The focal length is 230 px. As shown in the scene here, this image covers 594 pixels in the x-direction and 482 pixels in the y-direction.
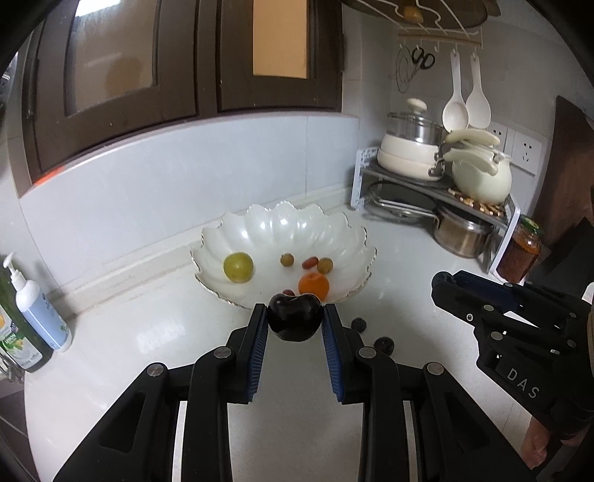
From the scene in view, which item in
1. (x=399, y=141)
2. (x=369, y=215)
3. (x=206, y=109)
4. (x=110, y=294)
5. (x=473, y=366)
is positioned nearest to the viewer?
(x=473, y=366)

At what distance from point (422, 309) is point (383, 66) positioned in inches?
25.50

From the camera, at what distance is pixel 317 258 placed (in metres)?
0.387

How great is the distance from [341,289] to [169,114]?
1.431 ft

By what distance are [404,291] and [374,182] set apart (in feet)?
1.243

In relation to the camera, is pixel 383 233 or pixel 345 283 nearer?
pixel 345 283

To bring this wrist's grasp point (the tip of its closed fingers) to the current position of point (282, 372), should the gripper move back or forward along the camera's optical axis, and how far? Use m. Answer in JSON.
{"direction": "forward", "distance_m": 0.120}

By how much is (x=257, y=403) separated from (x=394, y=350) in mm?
189

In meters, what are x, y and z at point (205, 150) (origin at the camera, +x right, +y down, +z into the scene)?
(-0.156, -0.176, 0.347)

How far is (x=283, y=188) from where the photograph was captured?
0.500 m

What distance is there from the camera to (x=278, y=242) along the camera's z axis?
45.5 centimetres

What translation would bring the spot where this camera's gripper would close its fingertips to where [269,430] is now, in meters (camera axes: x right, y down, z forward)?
(-0.027, 0.156, 0.058)

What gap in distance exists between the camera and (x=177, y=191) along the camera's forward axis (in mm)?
352

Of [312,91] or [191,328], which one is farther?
[312,91]

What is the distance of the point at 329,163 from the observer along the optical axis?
0.546 m

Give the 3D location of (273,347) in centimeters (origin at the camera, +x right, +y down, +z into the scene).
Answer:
(-2.8, 12.5, 28.0)

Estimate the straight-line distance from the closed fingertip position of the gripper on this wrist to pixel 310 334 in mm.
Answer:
18

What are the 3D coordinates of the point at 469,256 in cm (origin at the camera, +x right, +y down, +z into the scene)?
(41.2, 1.2, 42.7)

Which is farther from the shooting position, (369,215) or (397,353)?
(369,215)

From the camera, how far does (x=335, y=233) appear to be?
42.5 cm

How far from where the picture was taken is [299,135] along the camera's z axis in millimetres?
451

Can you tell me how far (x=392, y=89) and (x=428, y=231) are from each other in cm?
45.6

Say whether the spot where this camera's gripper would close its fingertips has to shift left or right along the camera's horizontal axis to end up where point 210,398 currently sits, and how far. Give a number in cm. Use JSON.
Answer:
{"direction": "left", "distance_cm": 2.5}

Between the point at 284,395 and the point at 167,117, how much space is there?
48.1 cm

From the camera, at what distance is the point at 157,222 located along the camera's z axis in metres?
0.353

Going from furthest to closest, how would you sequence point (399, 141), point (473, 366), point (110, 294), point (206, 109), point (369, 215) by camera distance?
point (369, 215)
point (399, 141)
point (206, 109)
point (110, 294)
point (473, 366)

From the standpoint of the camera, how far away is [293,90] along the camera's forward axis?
1.467 ft
